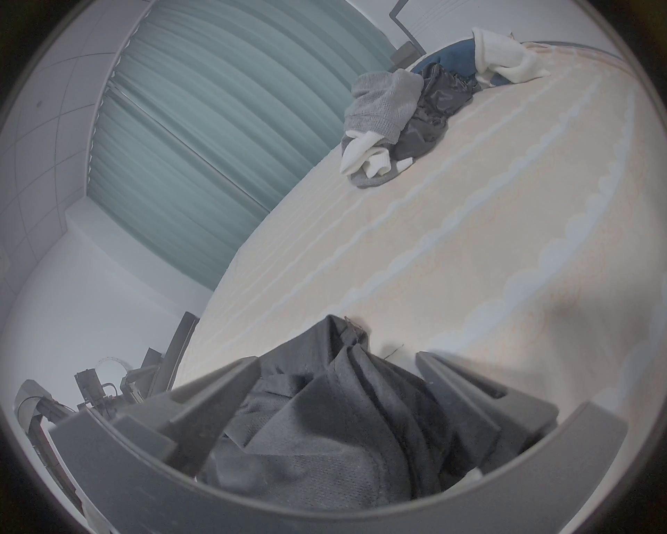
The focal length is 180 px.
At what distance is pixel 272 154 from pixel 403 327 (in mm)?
1592

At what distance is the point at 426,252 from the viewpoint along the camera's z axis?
5.19 inches

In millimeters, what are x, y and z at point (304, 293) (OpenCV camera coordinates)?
(-37, 33, 228)

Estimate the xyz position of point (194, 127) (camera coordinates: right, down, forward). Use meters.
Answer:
(-1.149, -1.158, 1.013)

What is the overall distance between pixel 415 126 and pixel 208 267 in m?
2.512

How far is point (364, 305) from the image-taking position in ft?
0.482

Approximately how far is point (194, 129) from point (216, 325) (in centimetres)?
162.3

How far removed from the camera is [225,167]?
1295mm

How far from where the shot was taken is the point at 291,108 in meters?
1.045

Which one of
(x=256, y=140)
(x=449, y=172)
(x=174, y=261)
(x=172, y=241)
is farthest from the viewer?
(x=174, y=261)

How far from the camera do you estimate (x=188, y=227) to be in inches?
64.58

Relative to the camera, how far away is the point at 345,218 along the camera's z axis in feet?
0.878

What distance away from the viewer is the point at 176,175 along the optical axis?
125.6 cm

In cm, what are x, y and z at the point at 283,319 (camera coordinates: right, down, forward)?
(-6.4, 6.8, 22.9)

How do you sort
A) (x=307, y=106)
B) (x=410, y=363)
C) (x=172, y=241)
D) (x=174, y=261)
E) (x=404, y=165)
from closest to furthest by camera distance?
(x=410, y=363)
(x=404, y=165)
(x=307, y=106)
(x=172, y=241)
(x=174, y=261)

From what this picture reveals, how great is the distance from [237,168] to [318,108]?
0.820 meters

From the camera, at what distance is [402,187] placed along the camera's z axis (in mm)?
207

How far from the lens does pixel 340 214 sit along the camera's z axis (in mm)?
289

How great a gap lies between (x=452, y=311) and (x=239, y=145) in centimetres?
170.6

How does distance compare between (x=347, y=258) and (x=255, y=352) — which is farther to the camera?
(x=255, y=352)

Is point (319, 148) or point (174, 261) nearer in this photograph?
point (319, 148)

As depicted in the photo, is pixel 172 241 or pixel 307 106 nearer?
pixel 307 106

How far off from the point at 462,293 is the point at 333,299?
0.117 m
